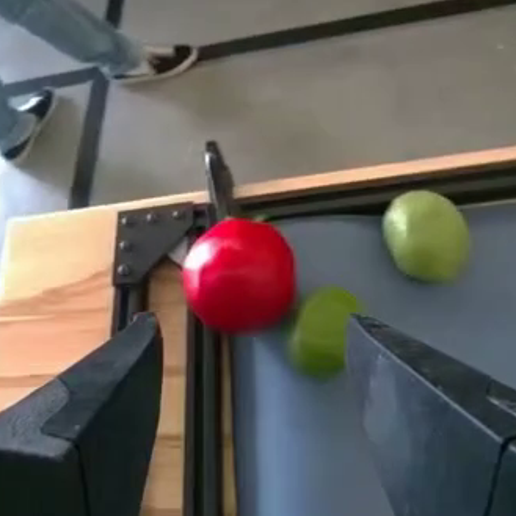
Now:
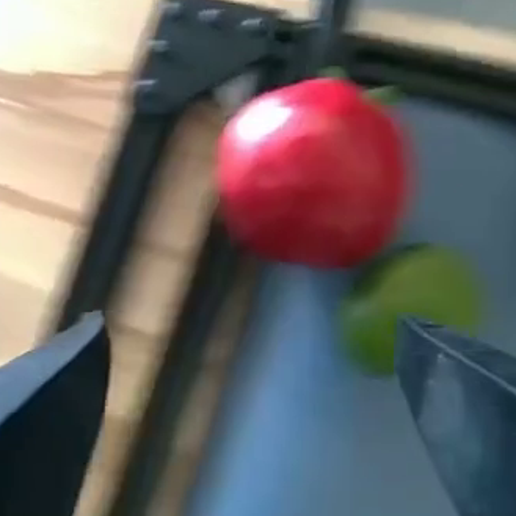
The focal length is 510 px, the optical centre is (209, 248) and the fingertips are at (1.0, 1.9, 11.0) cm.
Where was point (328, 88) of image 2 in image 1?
[229, 223]
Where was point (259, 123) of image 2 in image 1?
[197, 255]
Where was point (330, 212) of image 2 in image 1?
[254, 286]
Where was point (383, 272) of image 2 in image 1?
[300, 309]
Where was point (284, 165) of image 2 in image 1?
[220, 272]
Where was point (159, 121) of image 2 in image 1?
[137, 289]
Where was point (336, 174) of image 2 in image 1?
[251, 266]
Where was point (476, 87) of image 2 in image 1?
[310, 203]
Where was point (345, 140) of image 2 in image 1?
[247, 245]
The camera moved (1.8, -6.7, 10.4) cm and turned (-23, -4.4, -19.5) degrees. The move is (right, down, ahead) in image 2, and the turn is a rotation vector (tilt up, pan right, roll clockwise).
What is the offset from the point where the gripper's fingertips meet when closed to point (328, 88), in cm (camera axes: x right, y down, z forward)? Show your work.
In image 1: (229, 223)
Lens distortion: small
Corrected for the turn = (229, 223) rotated by (23, 4.4, 19.5) degrees = (318, 22)
Shift in y = 22 - 88 = -66 px
Pixels from centre = 22 - 248 = -226 px
Depth = (focal length * move down - pixels from centre * move ahead) / shift = (510 * (-6.7) - (-226) * 10.4) / (-66) = (-3417 - (-2350.4)) / (-66) = -1066.6 / (-66) = 16.2 cm
Right of the camera = (x - centre x) * depth / focal length = (328 - 209) * 16.2 / 510 = 3.8 cm
Down from the camera = (y - centre y) * depth / focal length = (88 - 248) * 16.2 / 510 = -5.1 cm
From the fingertips = (right, down, depth) - fingertips = (3.8, -5.1, 16.2) - (1.0, 1.9, 11.0) = (2.8, -7.0, 5.2) cm
Between the fingers? no
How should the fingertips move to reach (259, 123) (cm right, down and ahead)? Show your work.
In image 1: (197, 255)
Lens distortion: small
Corrected for the turn = (197, 255) rotated by (23, 4.4, 19.5) degrees = (272, 46)
Shift in y = 46 - 123 = -77 px
Pixels from centre = 46 - 248 = -202 px
Depth = (focal length * move down - pixels from centre * move ahead) / shift = (510 * (-6.7) - (-202) * 10.4) / (-77) = (-3417 - (-2100.8)) / (-77) = -1316.2 / (-77) = 17.1 cm
Right of the camera = (x - centre x) * depth / focal length = (259 - 209) * 17.1 / 510 = 1.7 cm
Down from the camera = (y - centre y) * depth / focal length = (123 - 248) * 17.1 / 510 = -4.2 cm
From the fingertips = (right, down, depth) - fingertips = (1.7, -4.2, 17.1) - (1.0, 1.9, 11.0) = (0.7, -6.1, 6.1) cm
Between the fingers? no
